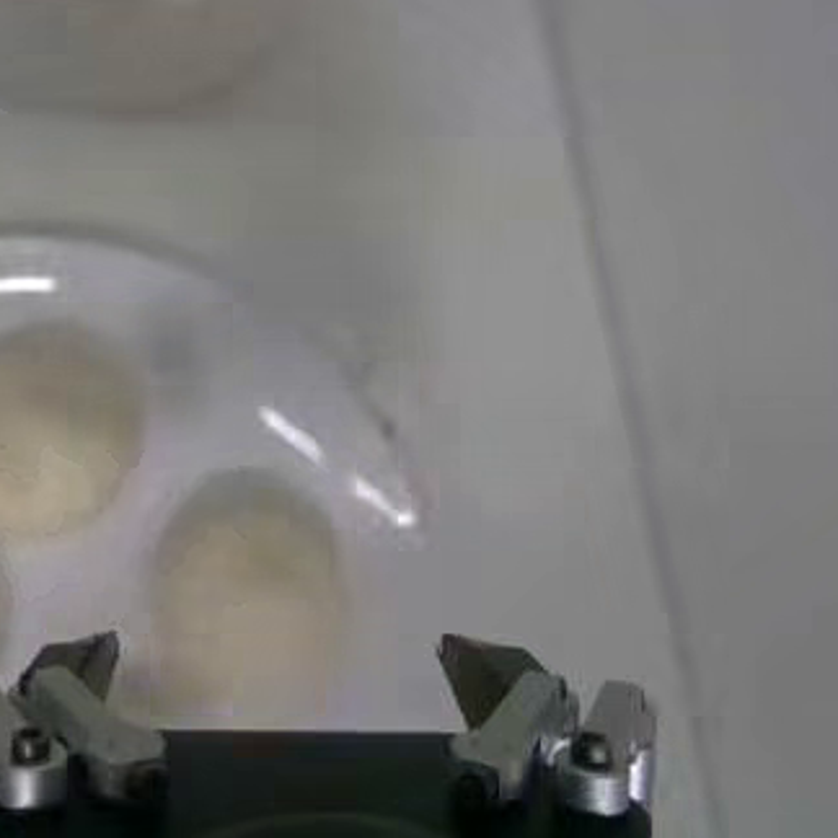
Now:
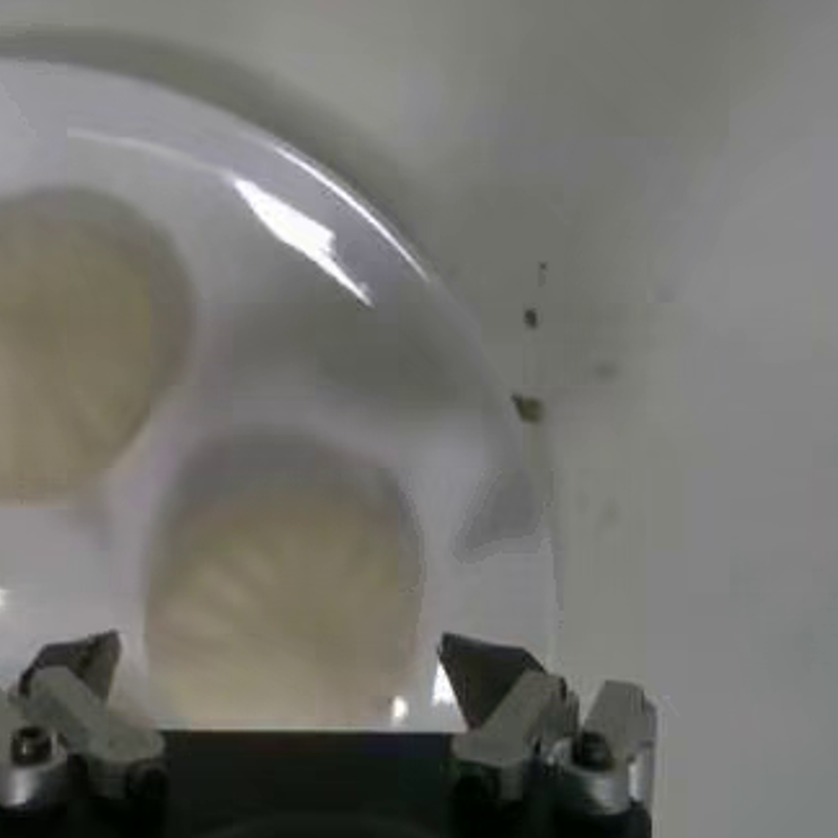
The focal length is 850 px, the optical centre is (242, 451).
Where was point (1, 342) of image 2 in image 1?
[26, 426]
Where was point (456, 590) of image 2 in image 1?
[364, 570]
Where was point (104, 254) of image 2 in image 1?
[93, 360]
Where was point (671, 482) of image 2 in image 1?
[493, 480]
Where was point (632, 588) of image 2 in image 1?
[482, 556]
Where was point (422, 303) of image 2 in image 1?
[311, 374]
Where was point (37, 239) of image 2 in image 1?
[46, 353]
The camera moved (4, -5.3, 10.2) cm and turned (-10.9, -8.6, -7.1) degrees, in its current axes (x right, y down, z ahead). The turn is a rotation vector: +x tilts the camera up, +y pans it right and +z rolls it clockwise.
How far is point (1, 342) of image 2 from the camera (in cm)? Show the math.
Match in image 1: (26, 426)
Lens distortion: small
With the camera's turn undone = (26, 426) rotated by (10.9, 8.6, 7.1) degrees = (169, 245)
Parallax in x = 169 - 1 = 168 px
Pixels from centre = 169 - 242 = -73 px
Depth = (focal length * move right - pixels from centre * move ahead) / parallax = (850 * 4 - (-73) * 10.2) / 168 = (3400 - (-744.6)) / 168 = 4144.6 / 168 = 24.7 cm
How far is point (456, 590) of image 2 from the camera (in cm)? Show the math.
Match in image 1: (364, 570)
Lens distortion: small
With the camera's turn undone = (364, 570) rotated by (10.9, 8.6, 7.1) degrees = (490, 431)
Parallax in y = 431 - 590 = -159 px
Pixels from centre = 431 - 451 = -20 px
Depth = (focal length * move down - pixels from centre * move ahead) / parallax = (850 * (-5.3) - (-20) * 10.2) / (-159) = (-4505 - (-204)) / (-159) = -4301 / (-159) = 27.1 cm
